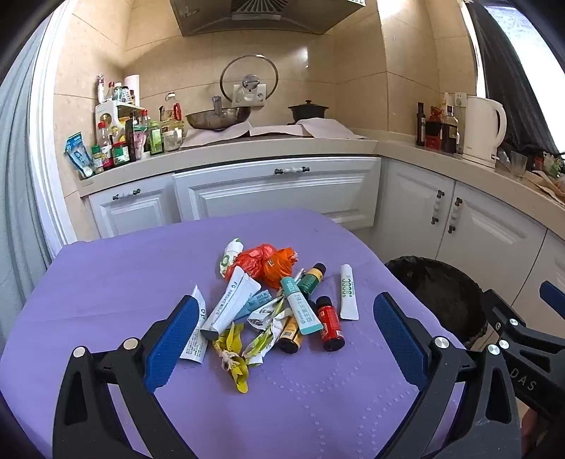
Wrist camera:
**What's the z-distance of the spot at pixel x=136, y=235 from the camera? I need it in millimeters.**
449

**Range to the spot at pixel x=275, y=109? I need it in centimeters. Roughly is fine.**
112

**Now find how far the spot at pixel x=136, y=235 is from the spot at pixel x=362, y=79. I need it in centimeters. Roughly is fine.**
124

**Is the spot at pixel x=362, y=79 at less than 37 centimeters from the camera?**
No.

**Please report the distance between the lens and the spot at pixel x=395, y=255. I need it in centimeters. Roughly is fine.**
84

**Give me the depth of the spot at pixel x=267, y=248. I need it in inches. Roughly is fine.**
13

